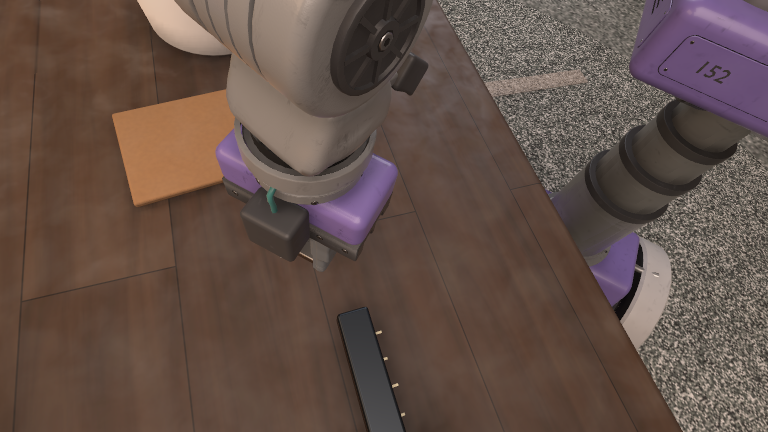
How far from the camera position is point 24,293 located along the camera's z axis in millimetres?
335

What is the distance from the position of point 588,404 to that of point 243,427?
0.301 m

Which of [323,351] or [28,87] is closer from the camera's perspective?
[323,351]

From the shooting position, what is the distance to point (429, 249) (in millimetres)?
410

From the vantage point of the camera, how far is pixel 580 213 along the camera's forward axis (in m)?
0.800

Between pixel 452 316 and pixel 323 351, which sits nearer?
pixel 323 351

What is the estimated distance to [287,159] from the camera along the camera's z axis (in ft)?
0.568

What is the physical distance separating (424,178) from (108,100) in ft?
1.182

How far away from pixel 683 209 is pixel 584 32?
998 millimetres

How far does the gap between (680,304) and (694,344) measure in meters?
0.129

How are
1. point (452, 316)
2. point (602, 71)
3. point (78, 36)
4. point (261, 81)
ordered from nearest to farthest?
point (261, 81) < point (452, 316) < point (78, 36) < point (602, 71)

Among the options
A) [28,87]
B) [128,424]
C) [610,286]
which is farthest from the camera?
[610,286]

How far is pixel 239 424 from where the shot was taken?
0.314 meters

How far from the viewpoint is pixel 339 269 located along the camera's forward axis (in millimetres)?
385

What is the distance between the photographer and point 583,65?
1.835 m

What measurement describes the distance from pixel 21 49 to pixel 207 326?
15.78 inches

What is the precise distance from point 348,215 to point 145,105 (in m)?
0.360

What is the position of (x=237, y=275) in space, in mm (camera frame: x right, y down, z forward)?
(-136, 55, 368)

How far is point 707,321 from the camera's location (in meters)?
1.306

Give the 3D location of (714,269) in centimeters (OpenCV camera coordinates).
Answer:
(117.6, 19.0, 140.8)

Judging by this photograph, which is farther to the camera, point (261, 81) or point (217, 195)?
point (217, 195)

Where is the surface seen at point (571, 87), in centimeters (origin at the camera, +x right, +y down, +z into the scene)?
(83.0, -56.8, 175.0)

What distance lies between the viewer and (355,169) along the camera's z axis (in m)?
0.190
